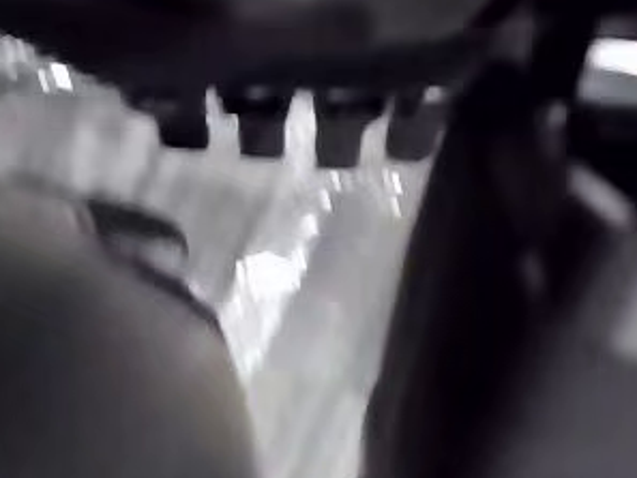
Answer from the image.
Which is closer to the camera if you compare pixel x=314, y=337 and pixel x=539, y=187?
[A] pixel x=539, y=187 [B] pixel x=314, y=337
A

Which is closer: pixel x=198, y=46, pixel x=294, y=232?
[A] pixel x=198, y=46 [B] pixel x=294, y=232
A

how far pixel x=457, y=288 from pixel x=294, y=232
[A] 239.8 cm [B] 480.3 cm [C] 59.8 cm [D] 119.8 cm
C

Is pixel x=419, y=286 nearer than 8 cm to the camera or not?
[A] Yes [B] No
A

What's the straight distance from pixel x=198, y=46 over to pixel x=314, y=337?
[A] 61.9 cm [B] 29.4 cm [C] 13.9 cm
A

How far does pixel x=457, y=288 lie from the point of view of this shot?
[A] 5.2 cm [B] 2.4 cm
A

